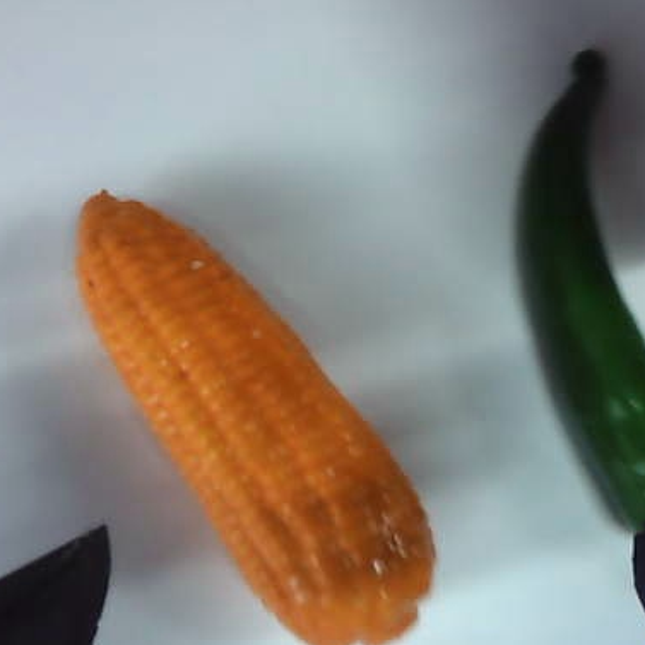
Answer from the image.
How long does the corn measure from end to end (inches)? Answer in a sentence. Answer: At its longest, the corn measures roughly 5.3 inches.
